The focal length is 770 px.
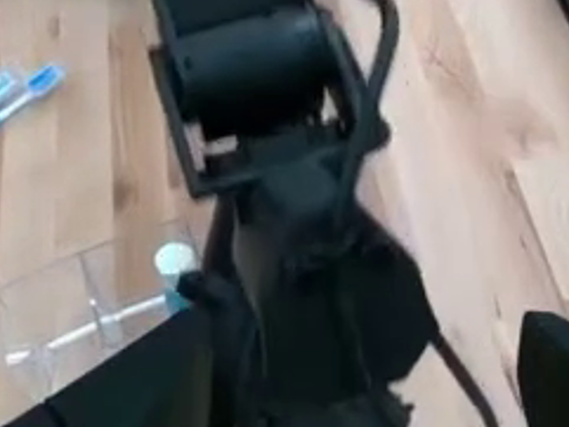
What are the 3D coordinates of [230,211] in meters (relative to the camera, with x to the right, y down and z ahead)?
(-0.023, -0.001, 0.325)

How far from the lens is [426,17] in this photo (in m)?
0.677

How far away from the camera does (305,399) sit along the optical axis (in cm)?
26.9

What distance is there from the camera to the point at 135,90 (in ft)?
2.115

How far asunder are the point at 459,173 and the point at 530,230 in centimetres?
6.9

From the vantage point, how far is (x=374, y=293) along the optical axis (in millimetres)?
258

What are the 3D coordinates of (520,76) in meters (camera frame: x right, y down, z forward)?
(0.197, -0.114, 0.637)

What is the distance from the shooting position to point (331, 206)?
252mm

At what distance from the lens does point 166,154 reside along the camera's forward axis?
0.608 meters

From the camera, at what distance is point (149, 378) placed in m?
0.081

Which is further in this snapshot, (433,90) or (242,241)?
(433,90)

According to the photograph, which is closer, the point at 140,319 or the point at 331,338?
the point at 331,338

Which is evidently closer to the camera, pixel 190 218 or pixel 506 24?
pixel 190 218

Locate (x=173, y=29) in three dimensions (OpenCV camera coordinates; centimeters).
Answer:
(-4.3, -7.1, 29.7)

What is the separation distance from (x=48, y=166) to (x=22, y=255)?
0.081 m

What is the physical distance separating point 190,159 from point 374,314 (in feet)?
0.308

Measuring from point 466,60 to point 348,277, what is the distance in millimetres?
444

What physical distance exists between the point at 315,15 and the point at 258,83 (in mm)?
36

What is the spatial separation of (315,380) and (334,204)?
0.205ft

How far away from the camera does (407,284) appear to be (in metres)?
0.260

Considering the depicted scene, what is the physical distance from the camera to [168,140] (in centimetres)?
61.5

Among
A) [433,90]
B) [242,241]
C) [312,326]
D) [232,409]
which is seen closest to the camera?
[312,326]

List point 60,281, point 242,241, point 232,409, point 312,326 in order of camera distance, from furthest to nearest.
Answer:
point 60,281 → point 232,409 → point 242,241 → point 312,326
